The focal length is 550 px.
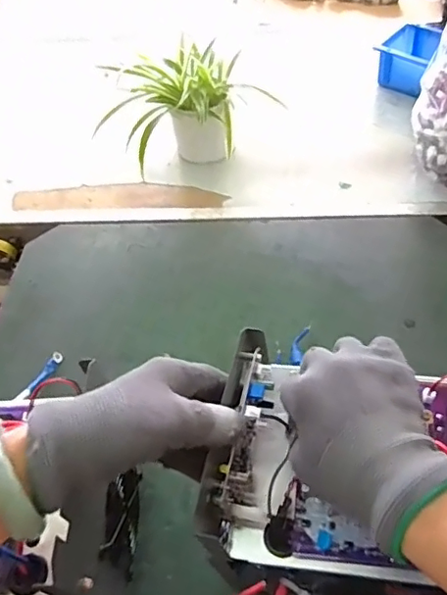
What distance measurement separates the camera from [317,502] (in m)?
0.392

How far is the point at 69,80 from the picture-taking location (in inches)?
43.44

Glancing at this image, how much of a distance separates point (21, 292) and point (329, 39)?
2.883 feet

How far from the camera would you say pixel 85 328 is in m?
0.700

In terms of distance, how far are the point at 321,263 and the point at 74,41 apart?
3.217 feet

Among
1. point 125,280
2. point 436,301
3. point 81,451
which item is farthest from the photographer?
point 125,280

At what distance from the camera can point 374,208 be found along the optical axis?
740 millimetres

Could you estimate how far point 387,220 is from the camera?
70.7cm

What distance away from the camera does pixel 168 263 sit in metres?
0.738

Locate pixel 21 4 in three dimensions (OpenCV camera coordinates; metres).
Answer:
(-0.535, -0.777, 1.449)

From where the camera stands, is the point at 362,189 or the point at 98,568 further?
the point at 362,189

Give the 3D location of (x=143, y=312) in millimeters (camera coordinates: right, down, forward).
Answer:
(-100, 17, 707)

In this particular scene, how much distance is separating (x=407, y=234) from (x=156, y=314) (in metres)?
0.335

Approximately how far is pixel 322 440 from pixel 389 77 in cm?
75.2

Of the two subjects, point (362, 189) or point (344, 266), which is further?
point (362, 189)

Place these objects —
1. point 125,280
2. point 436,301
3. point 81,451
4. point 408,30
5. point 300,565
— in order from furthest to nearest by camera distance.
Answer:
point 408,30, point 125,280, point 436,301, point 300,565, point 81,451

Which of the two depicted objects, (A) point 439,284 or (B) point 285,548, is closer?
(B) point 285,548

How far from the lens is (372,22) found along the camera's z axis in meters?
1.206

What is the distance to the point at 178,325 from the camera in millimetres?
689

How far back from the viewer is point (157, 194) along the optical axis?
824 millimetres

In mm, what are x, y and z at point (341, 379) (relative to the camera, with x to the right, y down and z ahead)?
(73, 50, 338)

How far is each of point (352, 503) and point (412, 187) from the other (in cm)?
57.0

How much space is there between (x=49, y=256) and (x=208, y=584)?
45.7 centimetres
